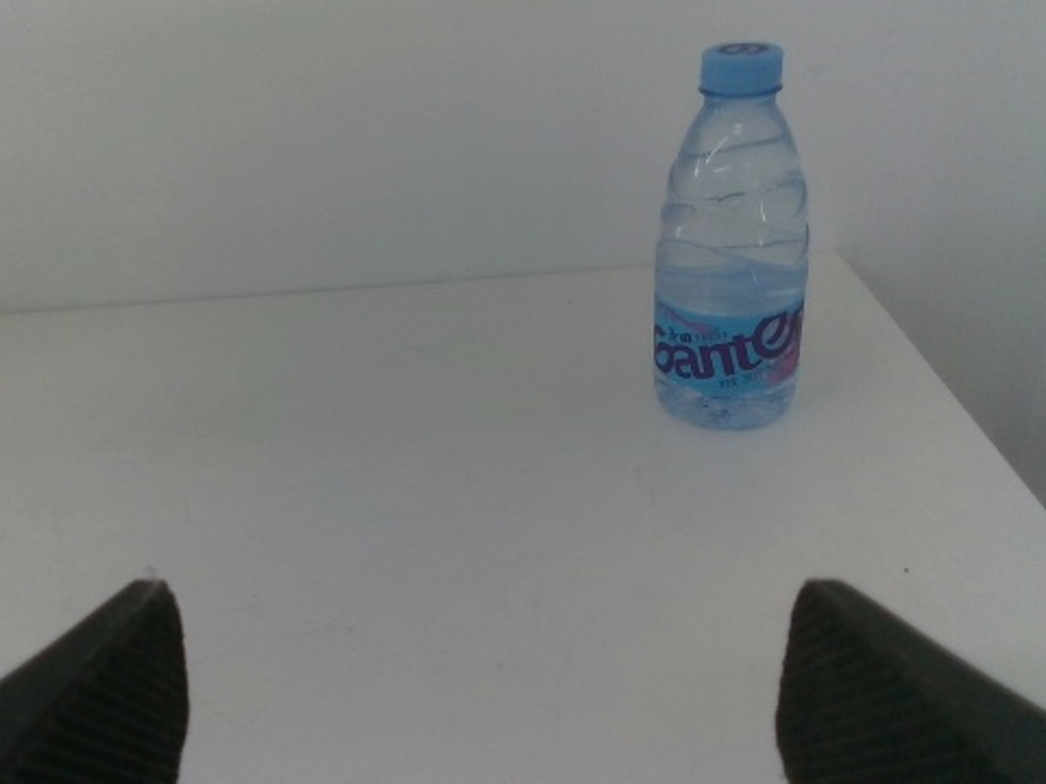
estimated width of the bottle near (733, 218): 59 millimetres
the bottle near (733, 218) length estimate: 164 millimetres
